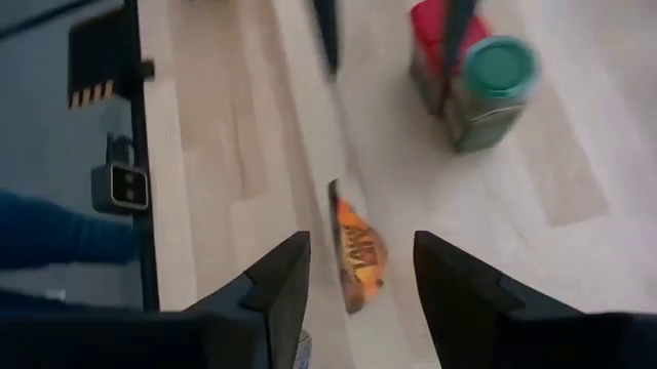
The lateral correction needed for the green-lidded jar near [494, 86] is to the right.
